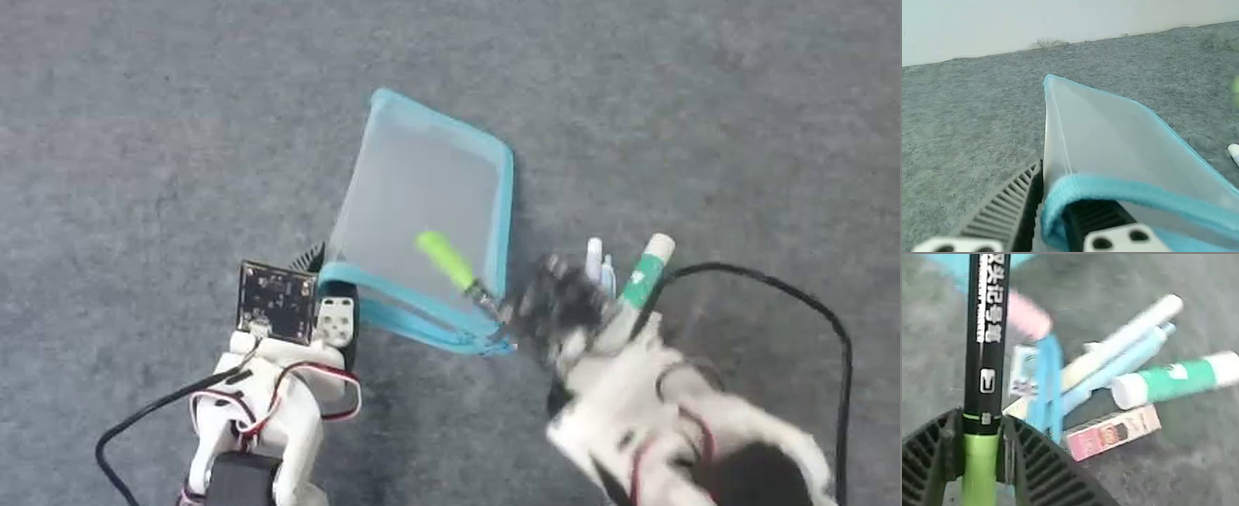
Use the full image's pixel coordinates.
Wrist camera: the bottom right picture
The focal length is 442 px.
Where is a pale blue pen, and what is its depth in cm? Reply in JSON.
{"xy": [1119, 363], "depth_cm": 26.8}
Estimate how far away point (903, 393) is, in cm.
25.0
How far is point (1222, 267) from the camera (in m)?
0.302
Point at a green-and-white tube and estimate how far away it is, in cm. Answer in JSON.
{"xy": [1185, 377], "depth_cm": 26.3}
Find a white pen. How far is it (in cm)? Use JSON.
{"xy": [1119, 337], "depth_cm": 27.0}
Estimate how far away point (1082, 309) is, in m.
0.275
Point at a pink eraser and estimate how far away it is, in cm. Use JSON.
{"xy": [1112, 432], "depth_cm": 26.0}
